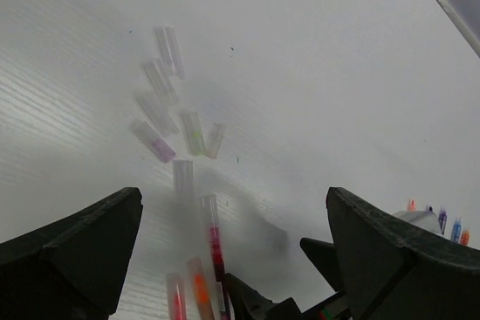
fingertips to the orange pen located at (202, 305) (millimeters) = 208
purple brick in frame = No.
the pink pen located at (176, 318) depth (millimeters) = 302
